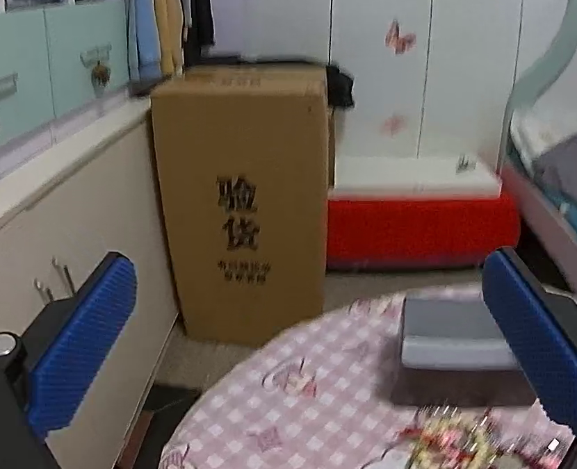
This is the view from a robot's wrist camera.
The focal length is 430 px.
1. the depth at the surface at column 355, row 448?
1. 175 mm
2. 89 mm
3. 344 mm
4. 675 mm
3. 344 mm
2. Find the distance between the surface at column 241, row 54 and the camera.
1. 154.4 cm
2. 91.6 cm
1. 154.4 cm
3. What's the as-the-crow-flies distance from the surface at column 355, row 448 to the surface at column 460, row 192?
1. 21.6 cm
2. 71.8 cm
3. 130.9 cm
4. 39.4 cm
3. 130.9 cm
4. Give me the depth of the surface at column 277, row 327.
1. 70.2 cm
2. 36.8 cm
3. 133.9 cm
3. 133.9 cm
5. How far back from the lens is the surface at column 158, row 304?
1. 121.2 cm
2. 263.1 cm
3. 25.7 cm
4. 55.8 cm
1. 121.2 cm
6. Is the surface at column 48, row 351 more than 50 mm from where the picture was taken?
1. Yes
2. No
1. Yes
